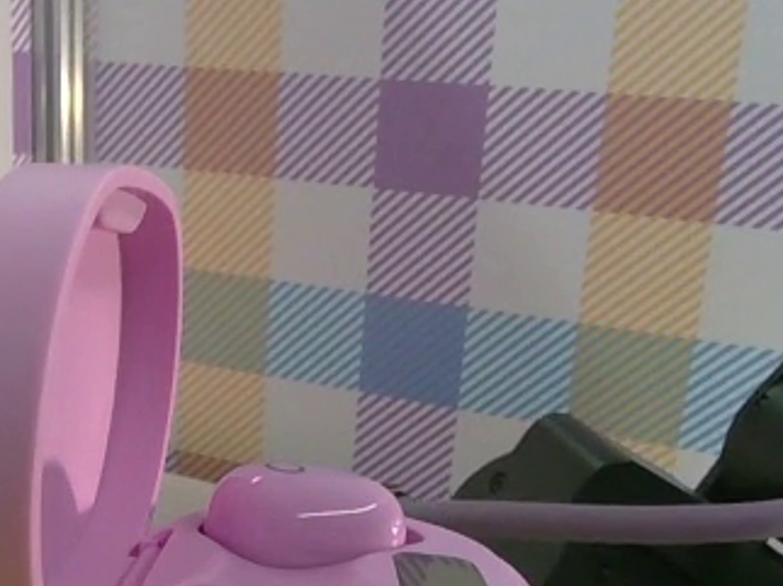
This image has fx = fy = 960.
(1) What's the span of the seated purple earbud at [302, 511] along its longest direction?
Solution: 1.9cm
